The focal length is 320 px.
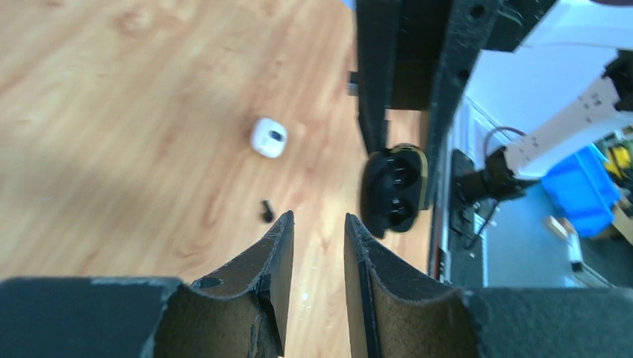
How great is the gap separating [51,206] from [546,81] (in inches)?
37.52

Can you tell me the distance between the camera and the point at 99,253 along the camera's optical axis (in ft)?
0.996

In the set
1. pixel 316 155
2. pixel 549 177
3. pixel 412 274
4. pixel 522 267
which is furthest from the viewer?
pixel 549 177

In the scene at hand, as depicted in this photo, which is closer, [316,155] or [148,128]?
[148,128]

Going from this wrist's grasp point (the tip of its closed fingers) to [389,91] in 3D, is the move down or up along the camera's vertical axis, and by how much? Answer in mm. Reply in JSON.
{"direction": "up", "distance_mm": 70}

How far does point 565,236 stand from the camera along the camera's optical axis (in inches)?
34.52

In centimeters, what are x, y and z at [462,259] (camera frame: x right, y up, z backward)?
(26.4, -14.5, -60.7)

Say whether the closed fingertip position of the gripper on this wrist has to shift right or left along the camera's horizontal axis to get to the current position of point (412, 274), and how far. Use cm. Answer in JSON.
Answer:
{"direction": "right", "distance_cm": 2.5}

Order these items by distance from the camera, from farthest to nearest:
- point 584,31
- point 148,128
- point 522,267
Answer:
point 522,267 > point 148,128 > point 584,31

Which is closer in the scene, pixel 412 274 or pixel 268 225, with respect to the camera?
pixel 412 274

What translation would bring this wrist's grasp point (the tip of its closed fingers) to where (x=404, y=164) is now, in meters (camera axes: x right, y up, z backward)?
(0.048, 0.027, -0.033)

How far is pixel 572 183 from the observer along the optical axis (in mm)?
862

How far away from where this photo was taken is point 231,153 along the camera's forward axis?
41.6 cm

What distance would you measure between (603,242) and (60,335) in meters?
3.967

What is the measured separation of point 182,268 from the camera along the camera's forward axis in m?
0.340

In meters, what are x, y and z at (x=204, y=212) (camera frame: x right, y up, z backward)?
(-0.136, -0.035, -0.373)

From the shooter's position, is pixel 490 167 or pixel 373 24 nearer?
pixel 373 24

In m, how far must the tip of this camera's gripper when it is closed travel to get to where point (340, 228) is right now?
0.330

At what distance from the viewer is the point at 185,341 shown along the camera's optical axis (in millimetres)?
34

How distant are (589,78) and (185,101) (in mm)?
859

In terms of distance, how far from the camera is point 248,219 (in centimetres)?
39.9

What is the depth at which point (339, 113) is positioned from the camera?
554 millimetres

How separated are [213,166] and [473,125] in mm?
680

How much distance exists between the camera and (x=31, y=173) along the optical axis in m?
0.295

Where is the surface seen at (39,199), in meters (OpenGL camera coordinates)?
(-0.258, -0.016, -0.292)

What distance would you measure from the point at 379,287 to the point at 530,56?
860 mm

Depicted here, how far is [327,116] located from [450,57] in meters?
0.375
